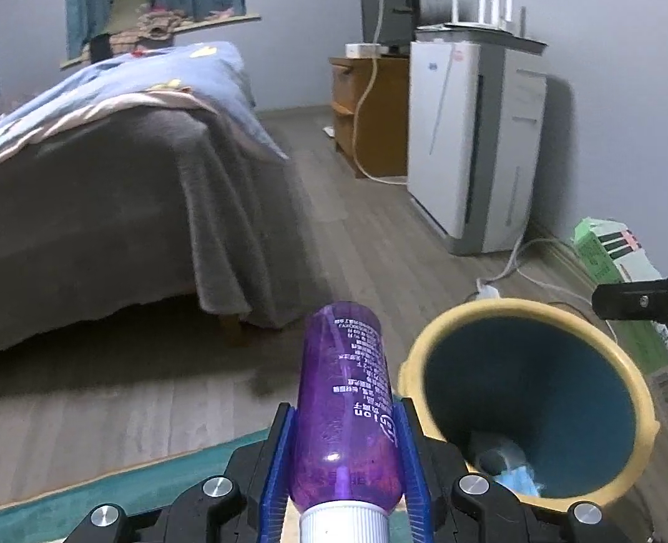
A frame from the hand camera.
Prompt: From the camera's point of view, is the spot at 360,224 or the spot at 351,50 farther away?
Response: The spot at 351,50.

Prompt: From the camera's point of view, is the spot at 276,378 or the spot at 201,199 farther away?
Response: The spot at 276,378.

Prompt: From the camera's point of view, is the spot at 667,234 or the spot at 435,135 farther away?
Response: The spot at 435,135.

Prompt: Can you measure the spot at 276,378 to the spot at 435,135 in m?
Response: 0.748 meters.

